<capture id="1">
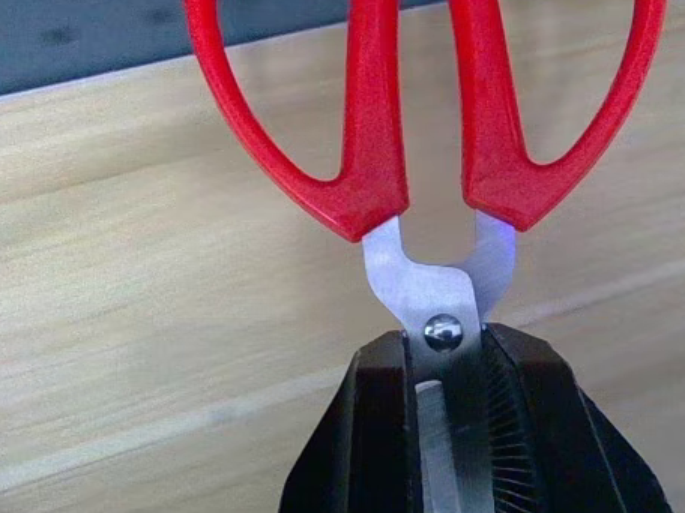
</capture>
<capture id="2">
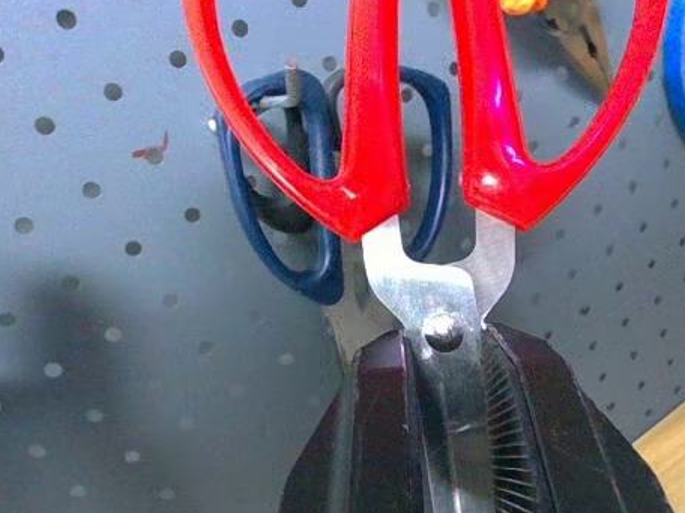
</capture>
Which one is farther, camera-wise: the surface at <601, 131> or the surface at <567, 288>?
The surface at <567, 288>, by depth.
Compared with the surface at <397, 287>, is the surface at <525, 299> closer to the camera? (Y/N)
N
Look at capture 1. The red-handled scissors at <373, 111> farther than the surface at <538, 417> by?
The red-handled scissors at <373, 111> is farther by 1.1in.
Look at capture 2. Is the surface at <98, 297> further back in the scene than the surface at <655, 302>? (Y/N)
N
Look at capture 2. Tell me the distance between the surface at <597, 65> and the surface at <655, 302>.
Straight line: 6.0in.
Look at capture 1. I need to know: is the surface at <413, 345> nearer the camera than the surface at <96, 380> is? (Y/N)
Y
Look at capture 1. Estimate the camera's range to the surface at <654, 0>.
Somewhere near 3.9in.
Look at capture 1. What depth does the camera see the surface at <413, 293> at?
I'd say 3.7in.
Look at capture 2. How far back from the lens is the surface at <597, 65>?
I'd estimate 10.3in.
